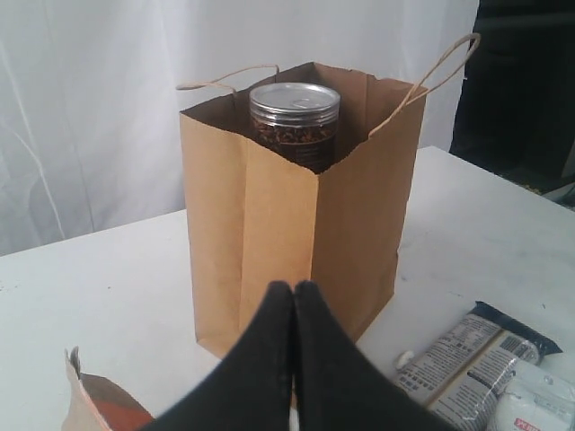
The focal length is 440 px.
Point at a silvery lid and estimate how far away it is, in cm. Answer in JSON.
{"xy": [280, 102], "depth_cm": 34.7}
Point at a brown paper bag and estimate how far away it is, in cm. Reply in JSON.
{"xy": [268, 220], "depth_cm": 33.2}
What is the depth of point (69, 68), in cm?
65.0
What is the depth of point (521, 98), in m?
2.394
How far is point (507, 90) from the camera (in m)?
2.430
